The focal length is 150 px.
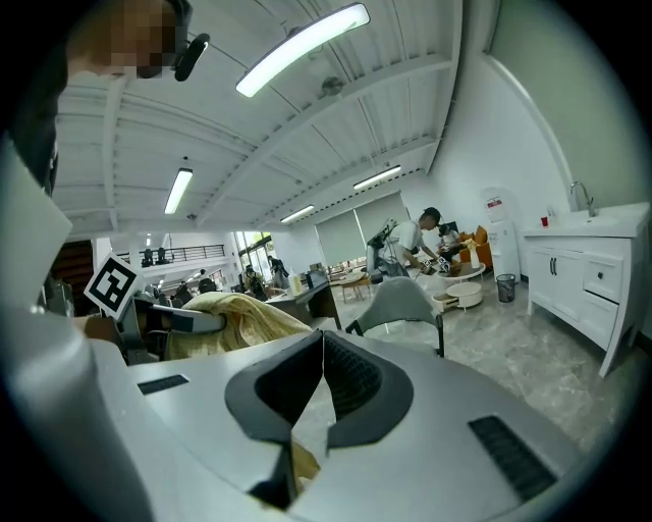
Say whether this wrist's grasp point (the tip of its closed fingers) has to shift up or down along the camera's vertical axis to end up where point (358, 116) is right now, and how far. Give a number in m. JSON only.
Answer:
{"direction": "up", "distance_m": 2.154}

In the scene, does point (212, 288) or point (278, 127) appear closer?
point (278, 127)

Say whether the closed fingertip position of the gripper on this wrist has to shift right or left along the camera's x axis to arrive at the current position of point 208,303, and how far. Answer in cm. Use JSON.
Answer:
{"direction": "left", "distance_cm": 14.7}

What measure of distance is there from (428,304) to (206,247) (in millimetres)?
6141

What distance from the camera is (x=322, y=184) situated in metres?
3.49

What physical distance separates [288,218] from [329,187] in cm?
151.1

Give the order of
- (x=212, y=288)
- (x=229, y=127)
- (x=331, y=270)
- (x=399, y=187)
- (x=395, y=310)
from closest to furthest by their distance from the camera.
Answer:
(x=395, y=310) < (x=229, y=127) < (x=212, y=288) < (x=399, y=187) < (x=331, y=270)

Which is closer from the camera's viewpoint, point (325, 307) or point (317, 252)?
point (325, 307)

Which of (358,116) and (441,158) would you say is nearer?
(358,116)

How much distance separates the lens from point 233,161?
6.389 ft

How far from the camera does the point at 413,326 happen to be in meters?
1.57

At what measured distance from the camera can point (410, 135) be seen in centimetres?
230.2

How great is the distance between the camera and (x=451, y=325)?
1.26 meters

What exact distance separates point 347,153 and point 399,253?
7.488 feet

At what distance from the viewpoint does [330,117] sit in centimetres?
171.0

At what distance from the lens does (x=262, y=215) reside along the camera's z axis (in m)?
4.39

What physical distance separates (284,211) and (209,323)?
430.8cm

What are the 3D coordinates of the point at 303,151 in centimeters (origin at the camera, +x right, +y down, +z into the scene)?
(-39.7, -183.3, 229.5)

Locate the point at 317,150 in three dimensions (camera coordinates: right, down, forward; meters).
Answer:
(-0.160, -1.902, 2.367)

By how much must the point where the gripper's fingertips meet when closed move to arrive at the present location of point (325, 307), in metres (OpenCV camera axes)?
(-0.008, 0.629, 2.032)

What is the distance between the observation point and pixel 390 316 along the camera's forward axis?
0.88 m

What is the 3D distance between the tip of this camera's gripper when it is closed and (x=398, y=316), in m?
0.93

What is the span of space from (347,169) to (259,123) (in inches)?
85.39

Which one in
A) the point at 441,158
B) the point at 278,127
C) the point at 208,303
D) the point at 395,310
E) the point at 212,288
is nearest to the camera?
the point at 208,303

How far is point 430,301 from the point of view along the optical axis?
72.6cm

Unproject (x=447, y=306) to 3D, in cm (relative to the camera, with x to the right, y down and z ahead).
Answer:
(139.5, 54.1, 147.3)

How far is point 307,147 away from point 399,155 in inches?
74.96
